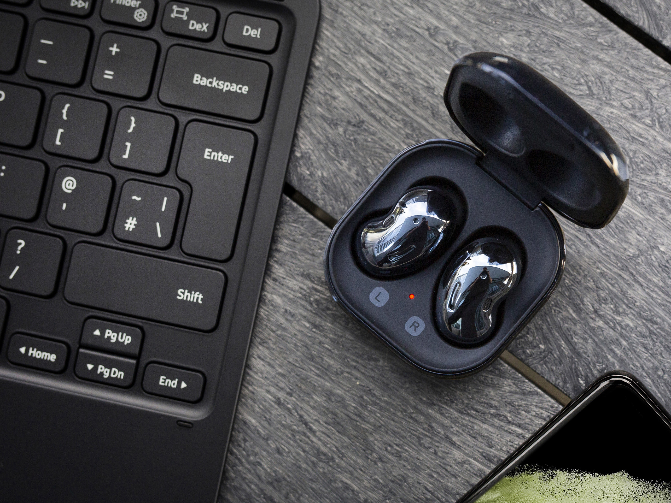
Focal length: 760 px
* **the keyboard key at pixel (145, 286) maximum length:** 1.5 inches
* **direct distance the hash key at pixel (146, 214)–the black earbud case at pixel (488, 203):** 3.3 inches
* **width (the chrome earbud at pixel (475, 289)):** 0.6 inches
